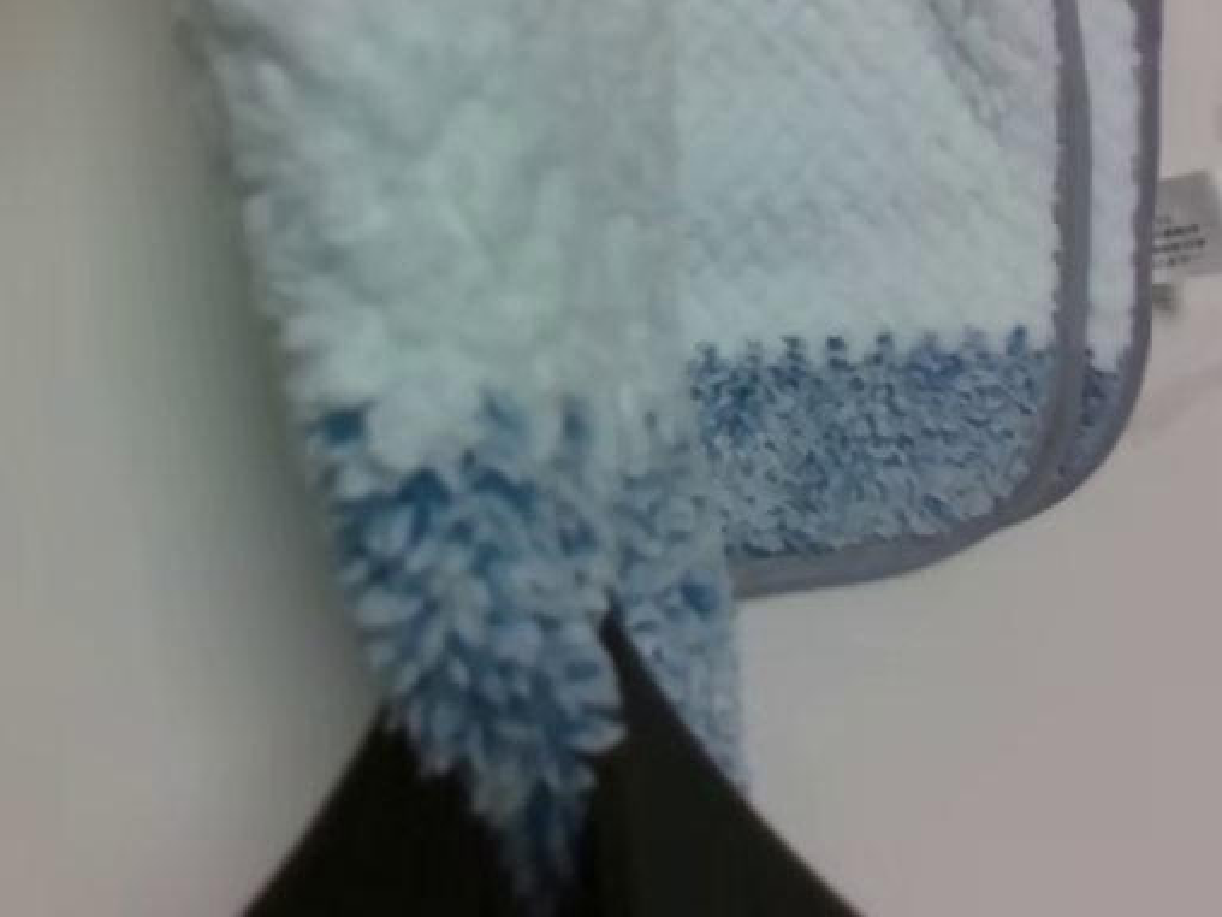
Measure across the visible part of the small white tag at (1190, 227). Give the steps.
Physical span ≈ 1.9 cm
Endpoints: (1190, 174), (1190, 275)
Span in pixels = 275 − 174 = 101 px
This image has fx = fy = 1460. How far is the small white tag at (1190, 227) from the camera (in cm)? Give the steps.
Depth = focal length × physical span ÷ span in pixels = 1460 × 1.9 ÷ 101 = 27.5 cm
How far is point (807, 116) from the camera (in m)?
0.257
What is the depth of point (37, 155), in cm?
24.6
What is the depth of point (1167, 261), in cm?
28.3
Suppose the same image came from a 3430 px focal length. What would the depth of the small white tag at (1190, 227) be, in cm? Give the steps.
Depth = focal length × physical span ÷ span in pixels = 3430 × 1.9 ÷ 101 = 64.5 cm
